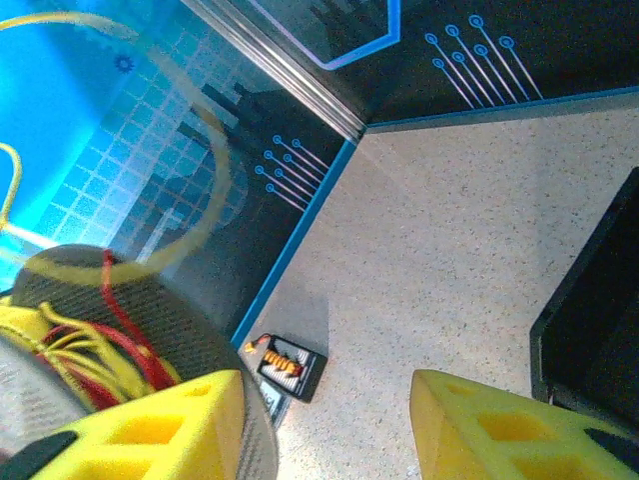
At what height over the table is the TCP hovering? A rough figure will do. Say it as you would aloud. Eleven inches.
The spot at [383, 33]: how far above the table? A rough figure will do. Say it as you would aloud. Six inches.
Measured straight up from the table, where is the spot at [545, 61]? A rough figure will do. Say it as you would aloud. Two inches.
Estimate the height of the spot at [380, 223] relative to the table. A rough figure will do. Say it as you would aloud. Zero inches.
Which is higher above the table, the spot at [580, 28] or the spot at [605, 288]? The spot at [580, 28].
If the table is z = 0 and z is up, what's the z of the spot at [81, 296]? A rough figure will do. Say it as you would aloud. Thirteen inches.
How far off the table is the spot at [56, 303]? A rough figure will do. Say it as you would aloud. Thirteen inches.
